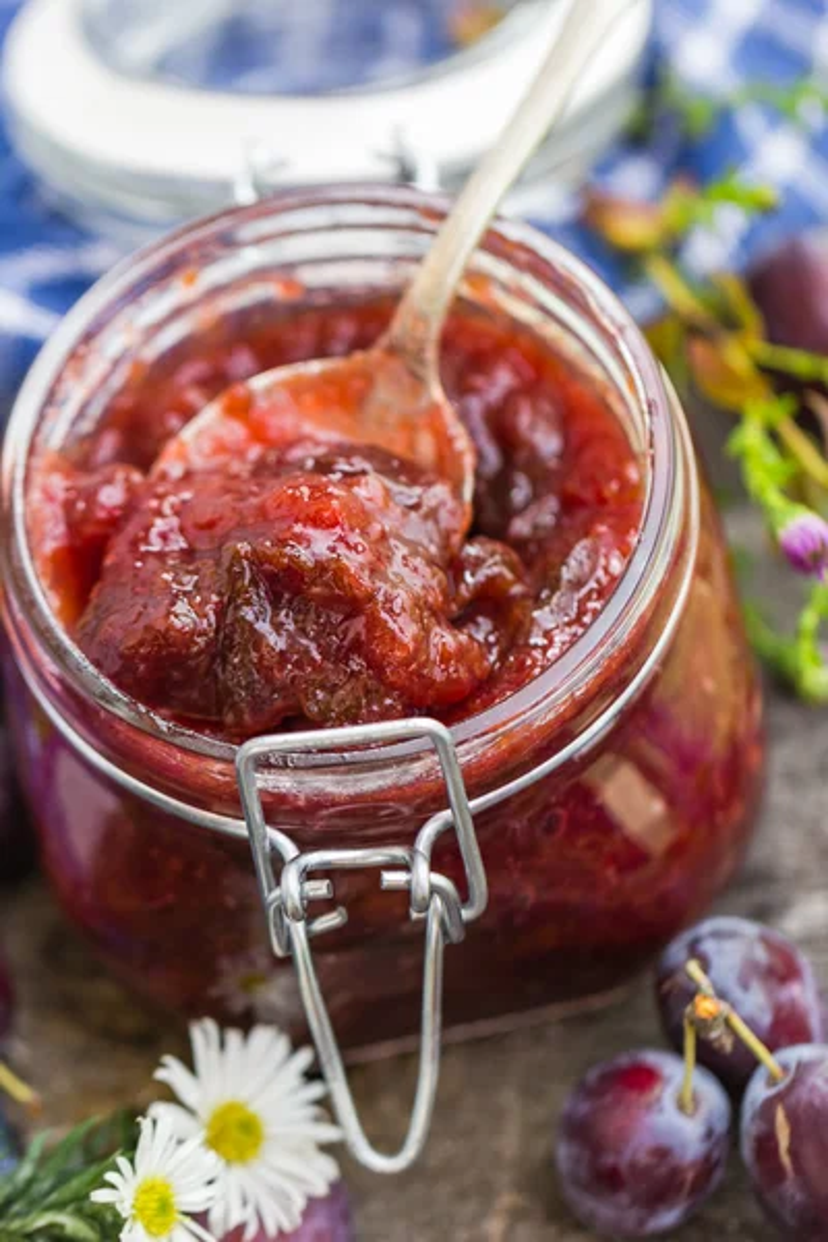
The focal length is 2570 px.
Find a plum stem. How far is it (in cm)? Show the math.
Pixel: (735, 1023)
Edge pixels: (688, 963), (781, 1079)
Size in the image = sqrt((781 - 688)^2 + (1079 - 963)^2) = 149 px
Real size: about 1.9 cm
Distance from the camera = focal length * real size / size in the image = 2570 * 1.9 / 149 = 32.8 cm
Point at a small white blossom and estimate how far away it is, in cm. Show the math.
Pixel: (253, 1125)
Edge pixels: (208, 1019), (292, 1228)
Size in the image = sqrt((292 - 208)^2 + (1228 - 1019)^2) = 225 px
Real size: about 3.0 cm
Distance from the camera = focal length * real size / size in the image = 2570 * 3.0 / 225 = 34.3 cm
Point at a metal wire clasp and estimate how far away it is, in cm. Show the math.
Pixel: (394, 876)
Edge pixels: (348, 731), (394, 1170)
Size in the image = sqrt((394 - 348)^2 + (1170 - 731)^2) = 441 px
Real size: about 5.1 cm
Distance from the camera = focal length * real size / size in the image = 2570 * 5.1 / 441 = 29.7 cm
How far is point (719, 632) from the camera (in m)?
0.342
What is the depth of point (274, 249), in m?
0.359
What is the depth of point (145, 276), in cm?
35.2
